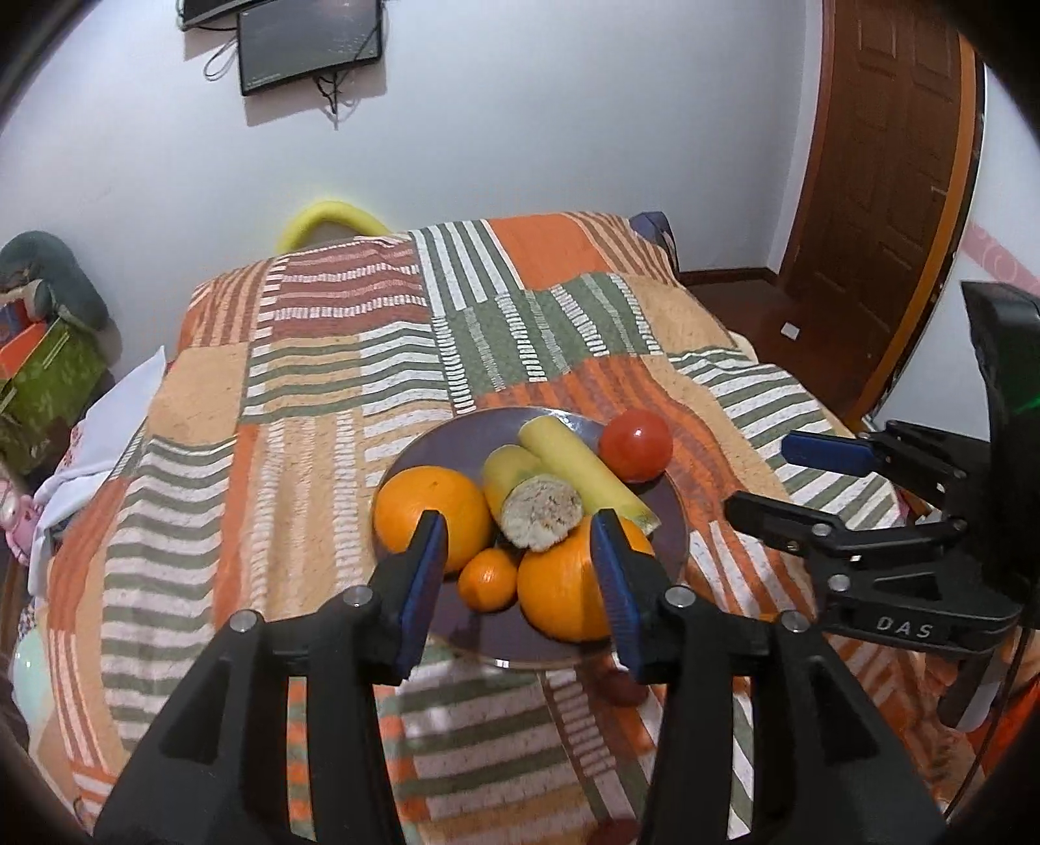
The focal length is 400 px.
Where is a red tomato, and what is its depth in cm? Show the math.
Location: (636, 444)
Edges: (613, 417), (662, 473)
Size in the image = sqrt((662 - 613)^2 + (473 - 417)^2) = 74 px
True size ≈ 4.9 cm
Distance from the camera = focal length * true size / size in the image = 400 * 4.9 / 74 = 26.5 cm
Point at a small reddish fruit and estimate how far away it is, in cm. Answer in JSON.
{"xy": [624, 689], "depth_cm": 17.1}
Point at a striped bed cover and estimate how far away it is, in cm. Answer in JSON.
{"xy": [312, 415], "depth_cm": 31.0}
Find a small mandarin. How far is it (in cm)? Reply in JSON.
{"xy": [488, 579], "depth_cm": 18.5}
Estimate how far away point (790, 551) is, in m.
0.12
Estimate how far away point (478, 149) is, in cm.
102.0
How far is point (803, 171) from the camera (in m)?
1.32
